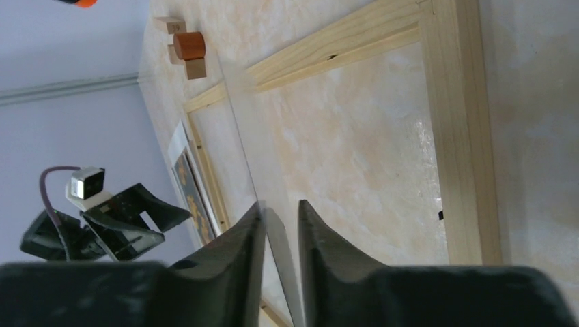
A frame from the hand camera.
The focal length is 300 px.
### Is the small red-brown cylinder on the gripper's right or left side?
left

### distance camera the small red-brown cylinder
34cm

